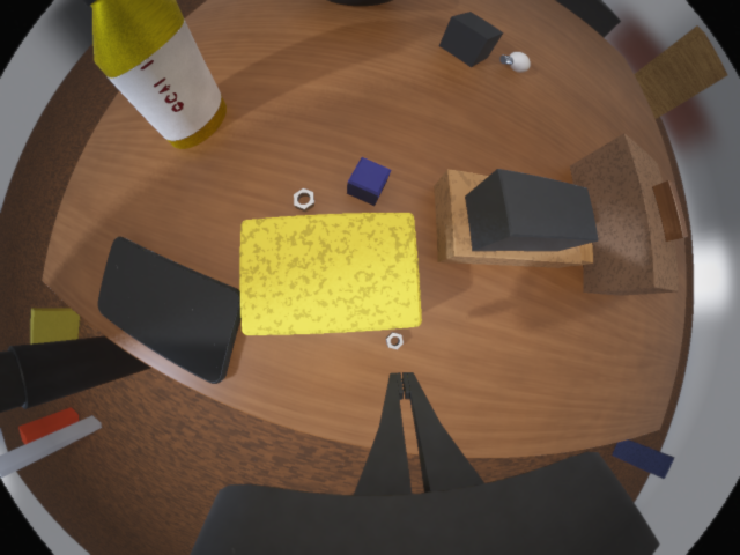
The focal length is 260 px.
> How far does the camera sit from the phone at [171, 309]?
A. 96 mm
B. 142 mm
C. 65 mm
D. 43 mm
B
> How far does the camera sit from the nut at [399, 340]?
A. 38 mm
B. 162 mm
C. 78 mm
B
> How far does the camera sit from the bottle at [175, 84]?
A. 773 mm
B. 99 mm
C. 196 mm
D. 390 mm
B
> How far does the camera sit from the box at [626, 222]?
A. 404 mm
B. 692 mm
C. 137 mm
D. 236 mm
C
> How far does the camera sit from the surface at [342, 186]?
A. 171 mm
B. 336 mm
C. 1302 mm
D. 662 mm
A
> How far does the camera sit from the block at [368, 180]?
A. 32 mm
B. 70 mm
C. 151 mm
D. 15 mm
C
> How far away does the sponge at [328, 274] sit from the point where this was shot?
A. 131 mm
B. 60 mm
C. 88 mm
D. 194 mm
A
